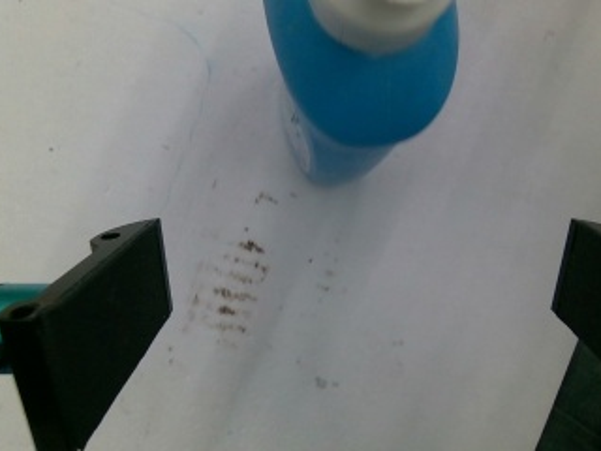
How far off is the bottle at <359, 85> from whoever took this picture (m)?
Depth: 0.101 metres.
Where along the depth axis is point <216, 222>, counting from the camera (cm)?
I'd say 27.2 centimetres.
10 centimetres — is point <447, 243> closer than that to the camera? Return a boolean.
False
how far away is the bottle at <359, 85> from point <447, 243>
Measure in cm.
They're about 19.8 centimetres apart.
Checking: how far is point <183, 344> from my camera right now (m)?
Around 0.274 metres.
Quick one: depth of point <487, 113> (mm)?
It's about 270 millimetres away.
